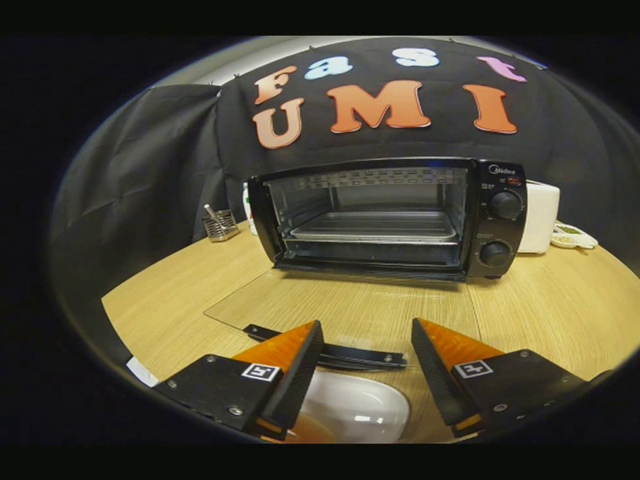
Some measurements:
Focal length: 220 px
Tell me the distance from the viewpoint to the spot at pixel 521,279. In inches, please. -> 8.3 inches
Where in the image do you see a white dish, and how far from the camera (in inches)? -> 354,406, 4.7 inches
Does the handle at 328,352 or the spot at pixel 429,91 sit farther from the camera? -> the spot at pixel 429,91
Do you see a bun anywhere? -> no
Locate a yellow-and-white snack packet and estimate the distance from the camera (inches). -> I don't see a yellow-and-white snack packet.
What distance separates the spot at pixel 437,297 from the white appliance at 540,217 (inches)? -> 10.1 inches
